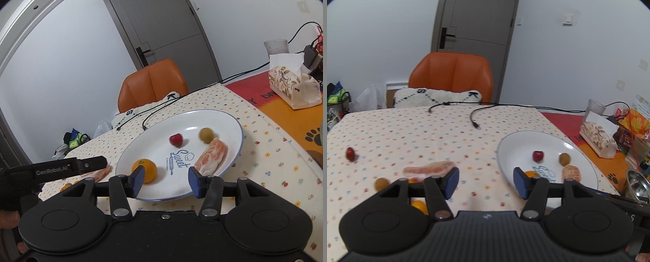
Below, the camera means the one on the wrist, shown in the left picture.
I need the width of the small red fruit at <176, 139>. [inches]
Roughly 1 in.
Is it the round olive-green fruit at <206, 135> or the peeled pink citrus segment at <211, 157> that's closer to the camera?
The peeled pink citrus segment.
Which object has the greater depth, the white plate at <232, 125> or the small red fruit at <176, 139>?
The small red fruit.
